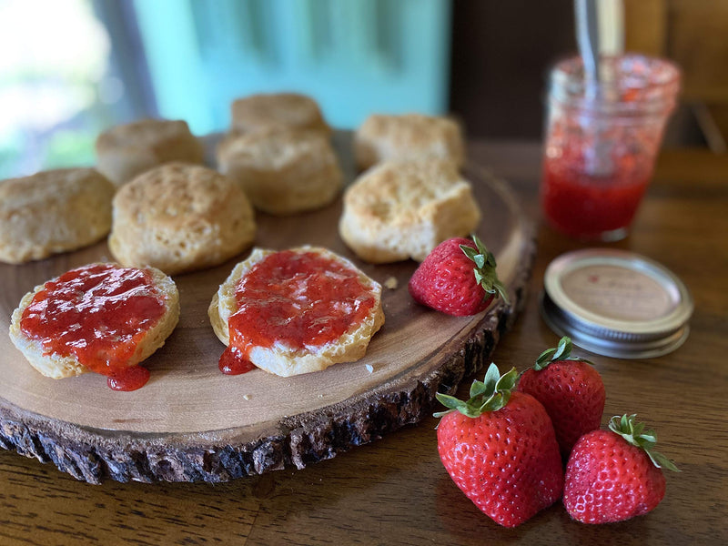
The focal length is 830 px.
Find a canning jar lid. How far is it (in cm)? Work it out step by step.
Pixel: (615, 303)
Endpoints: (544, 283), (686, 321)
Apparent span = √((686 - 544)² + (321 - 283)²) = 147 px
Physical span ≈ 7.2 cm
Distance = focal length × physical span / apparent span = 830 × 7.2 / 147 = 40.7 cm
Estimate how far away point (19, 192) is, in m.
0.411
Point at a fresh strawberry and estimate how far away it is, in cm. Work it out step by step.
Pixel: (500, 449)
Endpoints: (473, 382), (531, 515)
Apparent span = √((531 - 473)² + (515 - 382)²) = 145 px
Physical span ≈ 5.3 cm
Distance = focal length × physical span / apparent span = 830 × 5.3 / 145 = 30.3 cm
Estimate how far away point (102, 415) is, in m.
0.334
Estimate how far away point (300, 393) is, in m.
0.341
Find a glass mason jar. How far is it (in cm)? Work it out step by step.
Pixel: (604, 143)
Endpoints: (573, 236), (631, 54)
Apparent span = √((631 - 573)² + (236 - 54)²) = 191 px
Physical span ≈ 10.4 cm
Distance = focal length × physical span / apparent span = 830 × 10.4 / 191 = 45.2 cm
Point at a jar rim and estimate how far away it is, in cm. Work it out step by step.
Pixel: (617, 84)
Endpoints: (550, 84), (679, 85)
Apparent span = √((679 - 550)² + (85 - 84)²) = 129 px
Physical span ≈ 6.9 cm
Distance = focal length × physical span / apparent span = 830 × 6.9 / 129 = 44.4 cm
